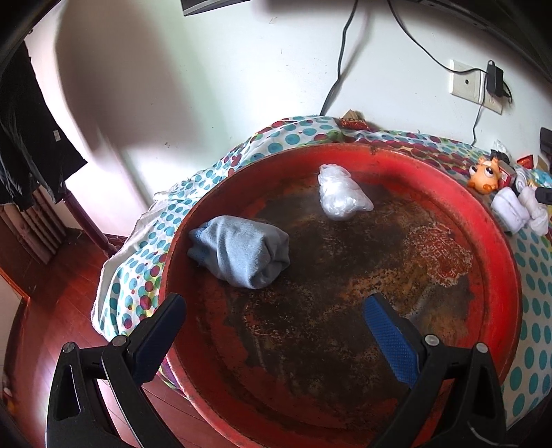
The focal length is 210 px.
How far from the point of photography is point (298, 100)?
1.272 ft

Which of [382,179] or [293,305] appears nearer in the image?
[293,305]

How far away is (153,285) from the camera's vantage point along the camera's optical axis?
31.8cm

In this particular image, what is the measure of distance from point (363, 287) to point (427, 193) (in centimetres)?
16.6

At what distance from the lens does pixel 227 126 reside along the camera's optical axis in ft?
1.537

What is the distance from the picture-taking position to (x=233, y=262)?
155mm

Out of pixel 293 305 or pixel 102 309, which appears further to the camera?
pixel 102 309

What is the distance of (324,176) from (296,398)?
195 mm

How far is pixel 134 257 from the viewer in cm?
38.6

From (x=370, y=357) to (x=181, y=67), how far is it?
2.019 ft

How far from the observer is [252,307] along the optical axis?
162mm

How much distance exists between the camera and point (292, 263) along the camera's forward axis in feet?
0.614

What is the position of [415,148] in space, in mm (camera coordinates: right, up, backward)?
(258, 157, -305)

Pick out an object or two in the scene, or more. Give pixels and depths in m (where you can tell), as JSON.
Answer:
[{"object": "round red tray", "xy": [496, 241]}, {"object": "black adapter", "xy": [494, 79]}, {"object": "polka-dot cloth", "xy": [151, 248], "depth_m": 0.388}]

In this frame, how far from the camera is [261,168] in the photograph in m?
0.253

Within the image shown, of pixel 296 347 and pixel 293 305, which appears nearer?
pixel 296 347

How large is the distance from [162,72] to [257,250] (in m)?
0.551

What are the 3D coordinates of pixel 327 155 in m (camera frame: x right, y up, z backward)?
(0.070, 0.105, -0.264)
